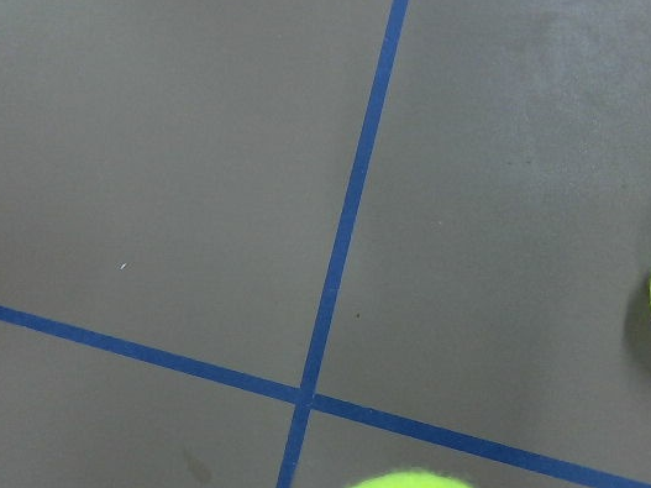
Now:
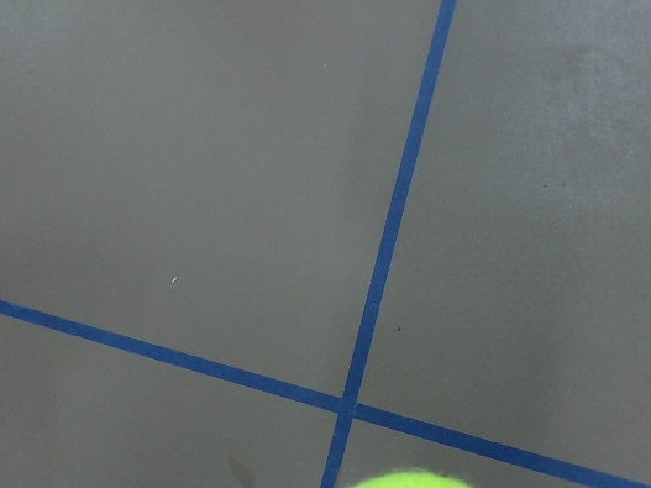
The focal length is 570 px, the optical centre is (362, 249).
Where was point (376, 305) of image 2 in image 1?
[334, 291]
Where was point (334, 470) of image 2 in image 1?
[291, 463]
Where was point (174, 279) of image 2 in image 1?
[123, 266]
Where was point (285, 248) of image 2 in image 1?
[239, 232]
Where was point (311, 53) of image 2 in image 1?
[264, 24]
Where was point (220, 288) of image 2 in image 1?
[171, 275]
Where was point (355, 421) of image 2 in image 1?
[312, 412]
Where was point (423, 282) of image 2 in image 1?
[382, 266]
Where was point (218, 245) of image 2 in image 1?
[168, 229]
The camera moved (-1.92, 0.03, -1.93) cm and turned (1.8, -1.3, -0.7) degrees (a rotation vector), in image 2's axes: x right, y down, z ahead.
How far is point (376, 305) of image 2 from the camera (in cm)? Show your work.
In image 1: (334, 291)
Lens distortion: small
Without the rotation = (334, 291) rotated by (-1.8, 1.3, 0.7) degrees = (346, 309)
Parallax in x = 346 - 376 = -30 px
Pixels from centre = 346 - 362 = -16 px
Depth = (focal length * move right - pixels from centre * move ahead) / parallax = (570 * (-1.92) - (-16) * (-1.93)) / (-30) = (-1094.4 - 30.88) / (-30) = -1125.28 / (-30) = 37.5 cm
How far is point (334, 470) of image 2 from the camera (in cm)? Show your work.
In image 1: (291, 463)
Lens distortion: small
Without the rotation = (291, 463) rotated by (-1.8, 1.3, 0.7) degrees = (301, 482)
Parallax in x = 301 - 334 = -33 px
Pixels from centre = 301 - 362 = -61 px
Depth = (focal length * move right - pixels from centre * move ahead) / parallax = (570 * (-1.92) - (-61) * (-1.93)) / (-33) = (-1094.4 - 117.73) / (-33) = -1212.13 / (-33) = 36.7 cm
